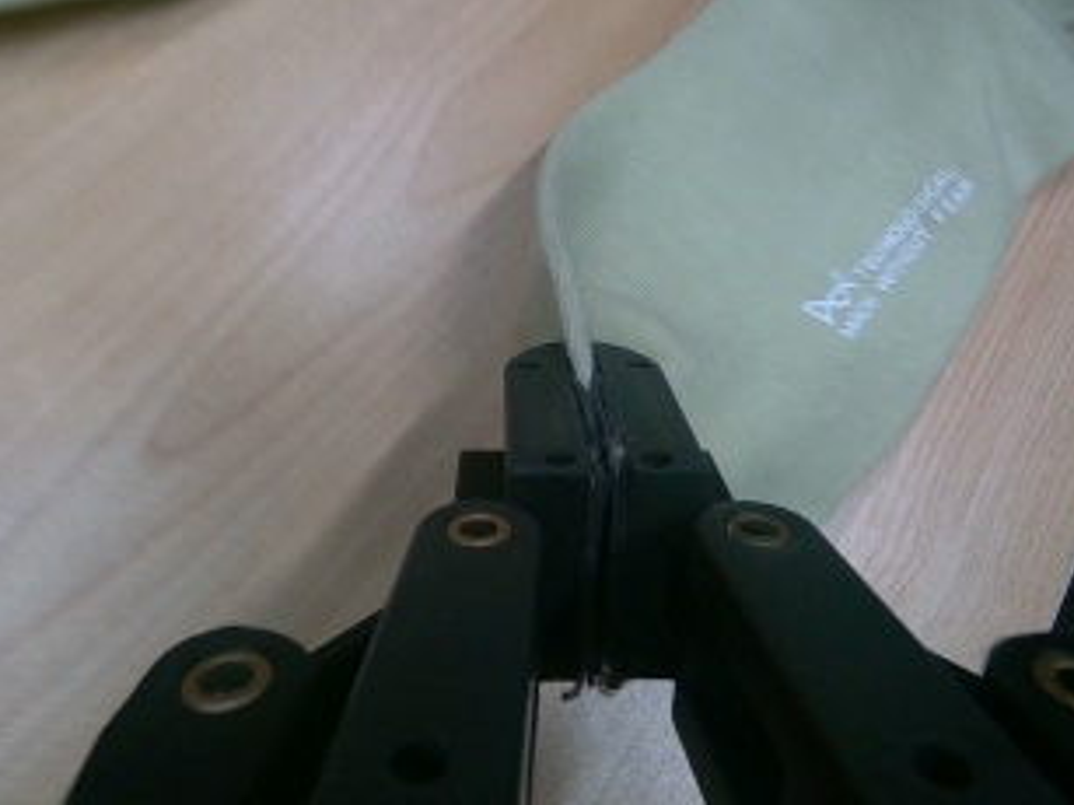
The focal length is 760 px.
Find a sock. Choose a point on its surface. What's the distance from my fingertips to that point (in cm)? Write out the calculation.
Where the fingertips would meet: pixel (568, 435), depth ≈ 11.4 cm
Sock: pixel (785, 183), depth ≈ 13.5 cm
Forward = object depth - fingertip depth = 13.5 - 11.4 = 2.1 cm
Right of the fingertips ≈ 4.0 cm
Down from the fingertips ≈ -4.3 cm
Total distance = √(forward² + right² + down²) = √(2.1² + 4.0² + (-4.3)²) = 6.2 cm
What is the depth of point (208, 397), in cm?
11.6
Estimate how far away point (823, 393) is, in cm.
11.5
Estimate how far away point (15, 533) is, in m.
0.10
